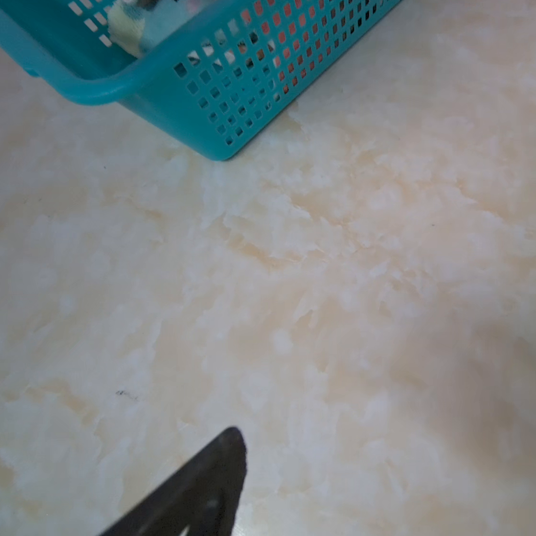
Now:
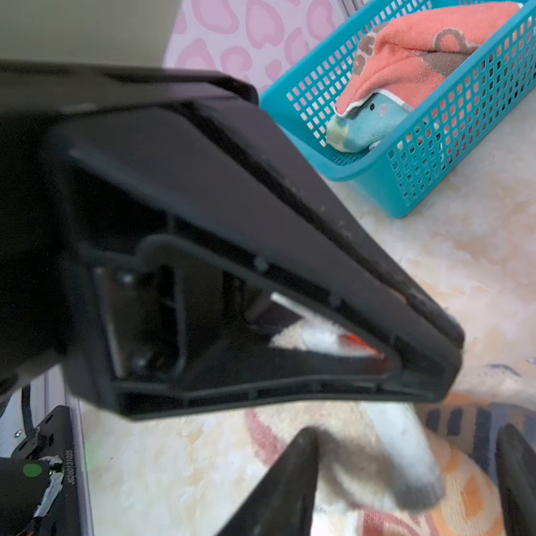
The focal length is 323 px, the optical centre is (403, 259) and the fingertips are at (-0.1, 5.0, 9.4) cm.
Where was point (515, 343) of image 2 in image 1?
[352, 314]
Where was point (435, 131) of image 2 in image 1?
[254, 46]
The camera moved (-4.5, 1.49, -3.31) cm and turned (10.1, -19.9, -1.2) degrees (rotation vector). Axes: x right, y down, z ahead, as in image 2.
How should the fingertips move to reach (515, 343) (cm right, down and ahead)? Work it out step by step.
Same point in image 1: (352, 314)
Lens distortion: small
Without the rotation = (352, 314) rotated by (-10.1, 19.9, 1.2) degrees = (464, 376)
Shift in x = 464 − 515 = -51 px
Pixels from centre = 464 − 403 = 61 px
Depth = (focal length × move right − pixels from centre × move ahead) / shift = (323 × (-4.5) − 61 × (-3.31)) / (-51) = (-1453.5 − (-201.91)) / (-51) = -1251.59 / (-51) = 24.5 cm
Right of the camera ≈ 8.5 cm
Down from the camera ≈ 6.0 cm
From the fingertips = (right, down, depth) − fingertips = (8.5, 6.0, 24.5) − (-0.1, 5.0, 9.4) = (8.6, 1.0, 15.1) cm
Between the fingers? no
